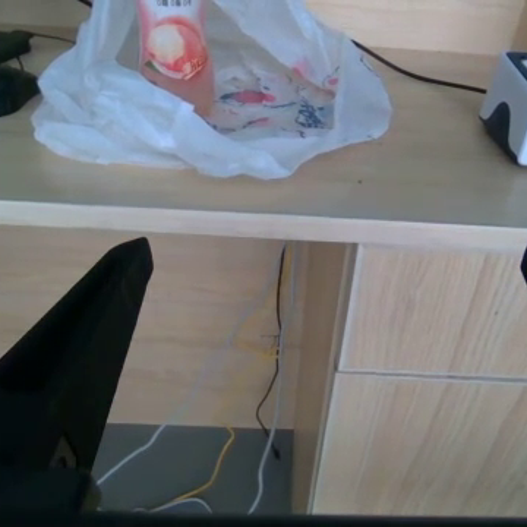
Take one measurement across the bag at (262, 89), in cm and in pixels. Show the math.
Physical size ~ 30.1 cm
Edges: (41, 89), (384, 89)
Apparent size = 384 - 41 = 343 px
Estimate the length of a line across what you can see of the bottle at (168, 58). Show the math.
Physical size ~ 5.8 cm
Edges: (140, 60), (209, 56)
Apparent size = sqrt((209 - 140)**2 + (60 - 56)**2) = 69 px
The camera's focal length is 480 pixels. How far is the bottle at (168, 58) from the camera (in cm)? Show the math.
Distance from the camera = focal length * physical size / apparent size = 480 * 5.8 / 69 = 40.3 cm
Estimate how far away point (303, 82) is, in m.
0.511
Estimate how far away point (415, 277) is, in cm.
35.4
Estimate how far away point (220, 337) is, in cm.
106.1
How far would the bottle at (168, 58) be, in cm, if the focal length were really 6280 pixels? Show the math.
Distance from the camera = focal length * physical size / apparent size = 6280 * 5.8 / 69 = 527.9 cm
